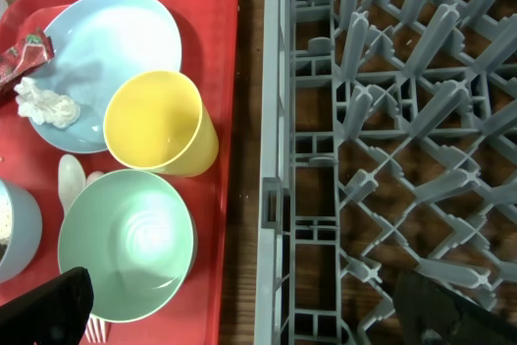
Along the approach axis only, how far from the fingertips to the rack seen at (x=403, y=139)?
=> Approximately 0.179 meters.
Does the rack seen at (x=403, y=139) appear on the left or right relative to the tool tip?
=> Right.
